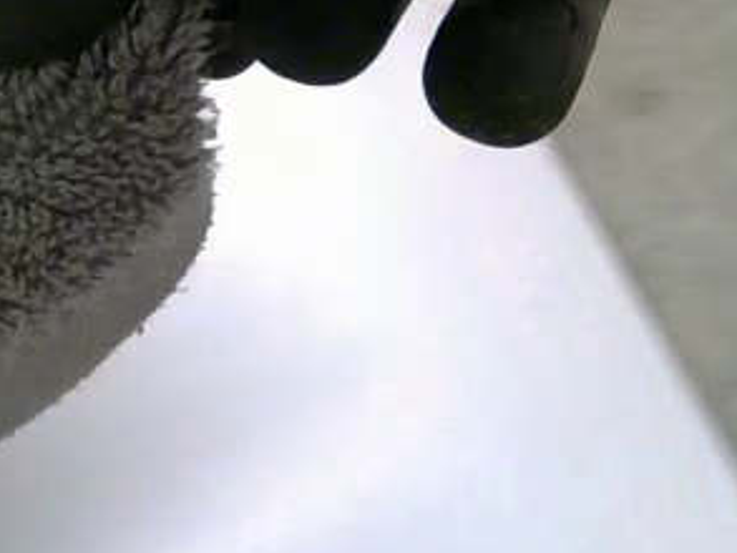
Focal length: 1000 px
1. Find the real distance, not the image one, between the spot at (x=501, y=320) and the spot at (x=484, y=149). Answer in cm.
13.9 cm
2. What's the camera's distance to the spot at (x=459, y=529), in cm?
47.1 cm
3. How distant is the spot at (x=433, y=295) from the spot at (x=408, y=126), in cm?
12.0 cm
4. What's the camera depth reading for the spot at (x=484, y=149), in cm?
66.8 cm
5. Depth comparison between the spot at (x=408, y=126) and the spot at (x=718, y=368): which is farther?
The spot at (x=718, y=368)
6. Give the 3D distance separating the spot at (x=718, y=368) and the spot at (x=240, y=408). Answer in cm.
42.0 cm
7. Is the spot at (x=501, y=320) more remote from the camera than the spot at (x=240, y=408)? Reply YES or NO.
YES
